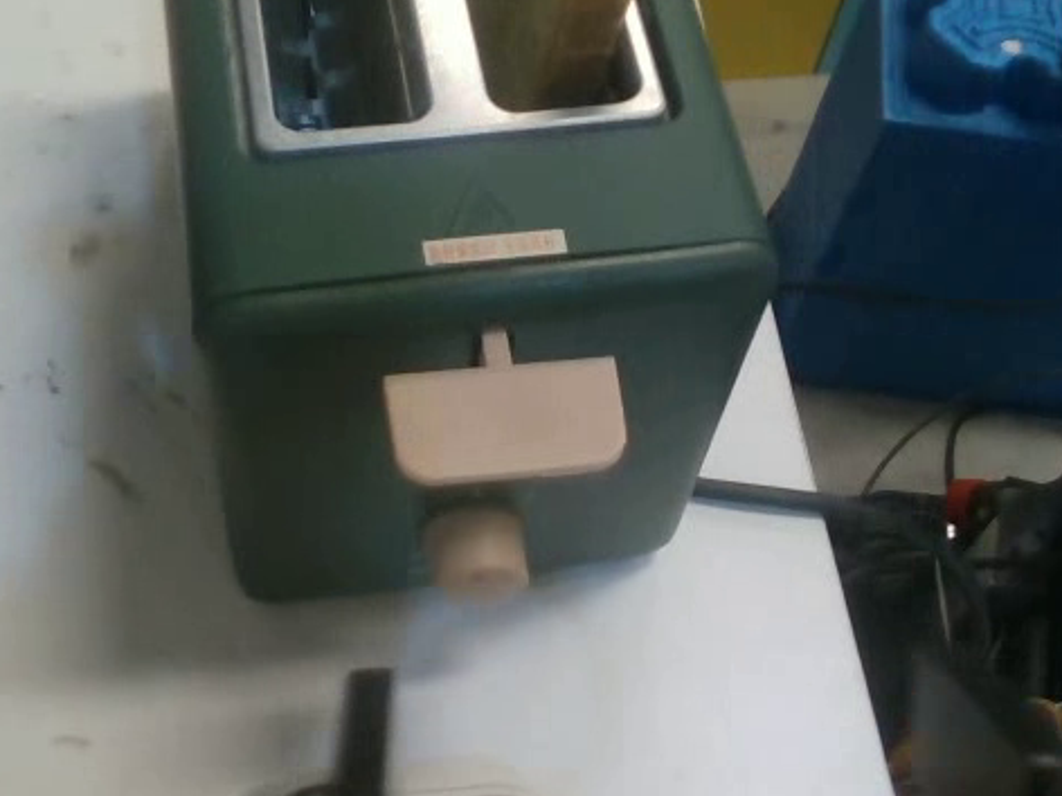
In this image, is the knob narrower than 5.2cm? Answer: Yes.
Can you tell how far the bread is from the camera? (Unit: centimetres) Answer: 31.9
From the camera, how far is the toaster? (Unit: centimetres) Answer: 29.7
